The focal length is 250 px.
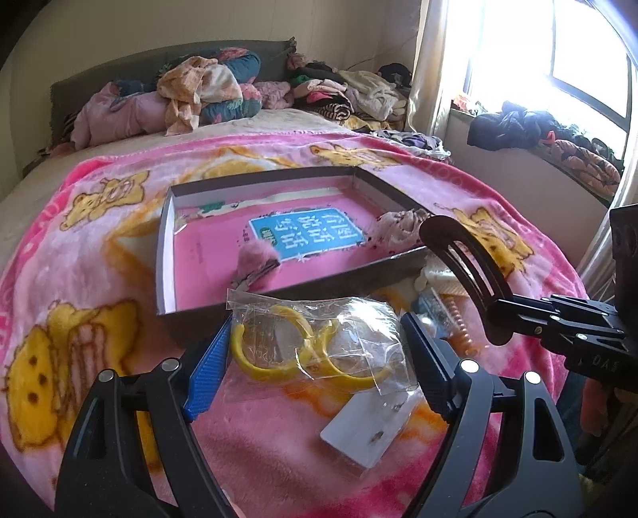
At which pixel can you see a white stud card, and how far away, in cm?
(366, 430), 11.9 cm

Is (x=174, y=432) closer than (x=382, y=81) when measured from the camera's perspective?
Yes

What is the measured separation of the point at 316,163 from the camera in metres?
0.52

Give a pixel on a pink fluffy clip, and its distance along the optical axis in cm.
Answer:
[255,259], 19.3 cm

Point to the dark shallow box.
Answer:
(168,223)

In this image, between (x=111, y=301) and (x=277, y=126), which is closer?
(x=111, y=301)

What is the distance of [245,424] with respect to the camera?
0.12 metres

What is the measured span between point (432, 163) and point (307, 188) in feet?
1.23

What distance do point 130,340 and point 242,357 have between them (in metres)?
0.14

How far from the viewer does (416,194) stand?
1.395 ft

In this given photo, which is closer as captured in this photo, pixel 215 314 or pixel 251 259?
pixel 215 314

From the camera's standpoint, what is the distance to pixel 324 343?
0.09 meters

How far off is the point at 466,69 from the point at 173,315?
2.85 metres

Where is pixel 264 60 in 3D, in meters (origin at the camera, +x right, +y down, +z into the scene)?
(-0.435, -1.552, 1.485)

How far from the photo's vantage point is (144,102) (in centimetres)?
76.4

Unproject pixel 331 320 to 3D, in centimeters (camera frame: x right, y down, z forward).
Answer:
(0.5, 2.9, 10.3)

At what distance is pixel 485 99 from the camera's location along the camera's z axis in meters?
1.47

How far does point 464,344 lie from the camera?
181 mm

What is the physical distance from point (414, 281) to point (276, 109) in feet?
5.00

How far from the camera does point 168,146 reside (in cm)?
53.6
